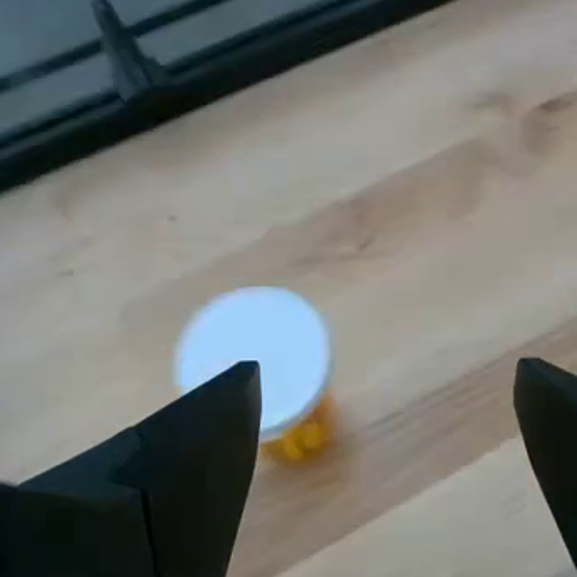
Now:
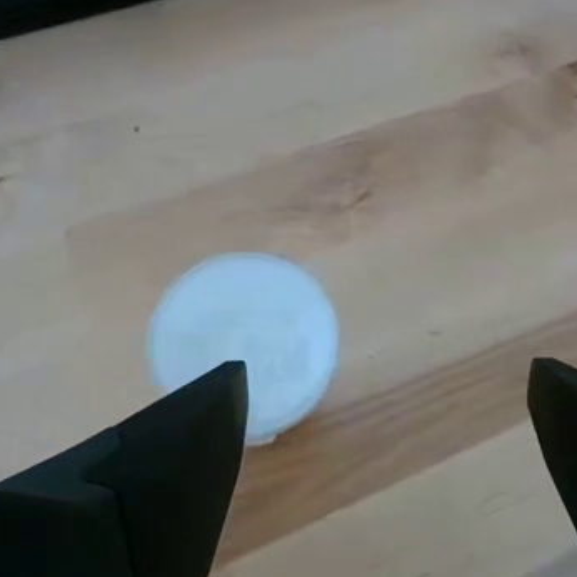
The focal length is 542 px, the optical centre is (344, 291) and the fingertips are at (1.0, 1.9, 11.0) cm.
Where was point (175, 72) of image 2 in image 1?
[202, 168]
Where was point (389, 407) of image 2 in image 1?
[406, 424]
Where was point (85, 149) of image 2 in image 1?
[131, 240]
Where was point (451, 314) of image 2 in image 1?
[454, 334]
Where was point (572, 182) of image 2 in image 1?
[557, 203]
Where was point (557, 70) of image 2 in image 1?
[531, 111]
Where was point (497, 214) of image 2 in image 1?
[490, 241]
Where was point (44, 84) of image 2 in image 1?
[97, 195]
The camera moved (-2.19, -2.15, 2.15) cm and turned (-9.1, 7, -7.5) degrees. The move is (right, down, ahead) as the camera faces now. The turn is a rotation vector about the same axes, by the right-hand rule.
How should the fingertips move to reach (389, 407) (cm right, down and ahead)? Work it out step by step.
In image 1: (406, 424)
Lens distortion: small
With the camera's turn undone = (406, 424) rotated by (9.1, -7, 7.5) degrees = (327, 338)
Disparity in y = 338 - 407 = -69 px
Pixels from centre = 338 - 291 = 47 px
Depth = (focal length × move down - pixels from centre × move ahead) / disparity = (542 × (-2.15) - 47 × 2.15) / (-69) = (-1165.3 - 101.05) / (-69) = -1266.35 / (-69) = 18.4 cm
Right of the camera = (x - centre x) × depth / focal length = (389 - 344) × 18.4 / 542 = 1.5 cm
Down from the camera = (y - centre y) × depth / focal length = (407 - 291) × 18.4 / 542 = 3.9 cm
From the fingertips = (right, down, depth) - fingertips = (1.5, 3.9, 18.4) - (1.0, 1.9, 11.0) = (0.5, 2.0, 7.4) cm
Would the fingertips close on that exact spot? no
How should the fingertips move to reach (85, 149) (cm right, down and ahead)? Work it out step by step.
In image 1: (131, 240)
Lens distortion: small
With the camera's turn undone = (131, 240) rotated by (9.1, -7, 7.5) degrees = (57, 110)
Disparity in y = 110 - 149 = -39 px
Pixels from centre = 110 - 291 = -181 px
Depth = (focal length × move down - pixels from centre × move ahead) / disparity = (542 × (-2.15) - (-181) × 2.15) / (-39) = (-1165.3 - (-389.15)) / (-39) = -776.15 / (-39) = 19.9 cm
Right of the camera = (x - centre x) × depth / focal length = (85 - 344) × 19.9 / 542 = -9.5 cm
Down from the camera = (y - centre y) × depth / focal length = (149 - 291) × 19.9 / 542 = -5.2 cm
From the fingertips = (right, down, depth) - fingertips = (-9.5, -5.2, 19.9) - (1.0, 1.9, 11.0) = (-10.5, -7.1, 8.9) cm
Would the fingertips close on that exact spot? no
